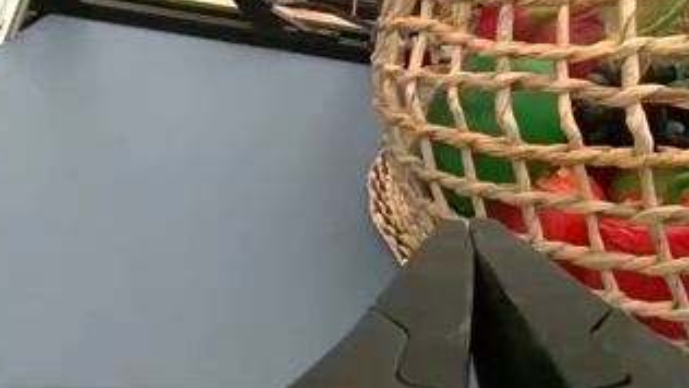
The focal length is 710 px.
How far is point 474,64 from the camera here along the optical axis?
0.983 ft

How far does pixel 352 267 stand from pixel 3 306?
174mm

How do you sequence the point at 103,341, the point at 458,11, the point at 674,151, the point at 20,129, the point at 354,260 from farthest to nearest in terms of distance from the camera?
the point at 20,129, the point at 354,260, the point at 103,341, the point at 458,11, the point at 674,151

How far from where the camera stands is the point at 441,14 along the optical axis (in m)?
0.318

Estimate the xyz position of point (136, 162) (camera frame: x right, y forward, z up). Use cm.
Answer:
(-13.7, 47.9, 2.2)

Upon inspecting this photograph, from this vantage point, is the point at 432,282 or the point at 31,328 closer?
the point at 432,282

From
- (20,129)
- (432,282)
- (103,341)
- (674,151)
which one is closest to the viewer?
(432,282)

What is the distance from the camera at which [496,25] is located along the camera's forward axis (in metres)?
0.292

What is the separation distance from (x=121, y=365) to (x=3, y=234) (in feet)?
0.398

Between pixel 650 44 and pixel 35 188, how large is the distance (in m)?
0.351

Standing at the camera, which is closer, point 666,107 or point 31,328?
point 666,107

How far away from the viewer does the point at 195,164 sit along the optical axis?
0.487 metres

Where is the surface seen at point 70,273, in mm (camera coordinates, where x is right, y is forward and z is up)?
(-136, 368, -39)

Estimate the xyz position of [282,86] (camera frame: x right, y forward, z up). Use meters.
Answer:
(-0.055, 0.638, 0.099)

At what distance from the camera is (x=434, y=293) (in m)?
0.078

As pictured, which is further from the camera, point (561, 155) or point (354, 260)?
point (354, 260)

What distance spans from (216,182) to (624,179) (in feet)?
0.916

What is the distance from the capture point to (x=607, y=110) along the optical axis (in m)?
0.266

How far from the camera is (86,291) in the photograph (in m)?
0.359

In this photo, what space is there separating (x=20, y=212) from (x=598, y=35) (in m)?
0.321

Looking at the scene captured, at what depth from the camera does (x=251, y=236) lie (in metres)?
0.419

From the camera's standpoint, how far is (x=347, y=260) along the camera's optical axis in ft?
1.347

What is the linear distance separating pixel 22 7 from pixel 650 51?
1.940 feet
